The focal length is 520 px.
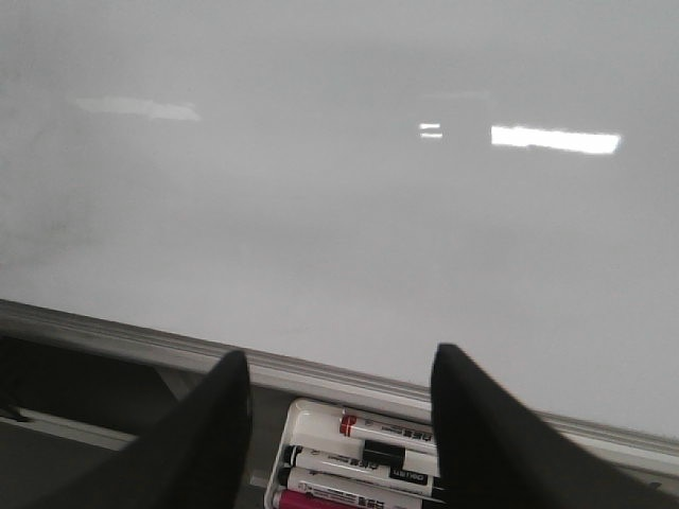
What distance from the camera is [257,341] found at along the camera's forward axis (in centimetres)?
28.9

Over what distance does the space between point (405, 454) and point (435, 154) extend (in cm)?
25.8

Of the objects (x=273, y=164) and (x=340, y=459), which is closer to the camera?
(x=273, y=164)

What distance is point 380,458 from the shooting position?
401mm

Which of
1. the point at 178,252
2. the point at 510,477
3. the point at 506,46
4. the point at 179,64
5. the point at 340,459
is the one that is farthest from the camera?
the point at 340,459

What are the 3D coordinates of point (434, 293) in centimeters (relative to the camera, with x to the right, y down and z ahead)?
(4.5, 2.5, 25.8)

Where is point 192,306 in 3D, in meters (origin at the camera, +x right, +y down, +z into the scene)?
(-0.085, 0.036, 0.292)

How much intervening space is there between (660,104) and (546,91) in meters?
0.044

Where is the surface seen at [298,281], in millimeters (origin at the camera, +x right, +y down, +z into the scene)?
(-24, 20, 273)

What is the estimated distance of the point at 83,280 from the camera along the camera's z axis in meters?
0.303

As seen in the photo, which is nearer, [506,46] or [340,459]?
[506,46]

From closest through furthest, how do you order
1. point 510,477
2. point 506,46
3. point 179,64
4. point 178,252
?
point 510,477
point 506,46
point 179,64
point 178,252

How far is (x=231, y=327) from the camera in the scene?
290 mm

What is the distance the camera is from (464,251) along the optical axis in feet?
0.814

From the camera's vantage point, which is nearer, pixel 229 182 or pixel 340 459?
pixel 229 182

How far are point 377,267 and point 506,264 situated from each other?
0.203ft

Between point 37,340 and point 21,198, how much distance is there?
0.087m

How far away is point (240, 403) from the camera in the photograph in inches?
4.00

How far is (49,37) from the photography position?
26.7cm

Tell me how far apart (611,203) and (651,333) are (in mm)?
64

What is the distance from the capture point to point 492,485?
7.9 cm

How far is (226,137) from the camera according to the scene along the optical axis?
26.0cm

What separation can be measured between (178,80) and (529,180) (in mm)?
174
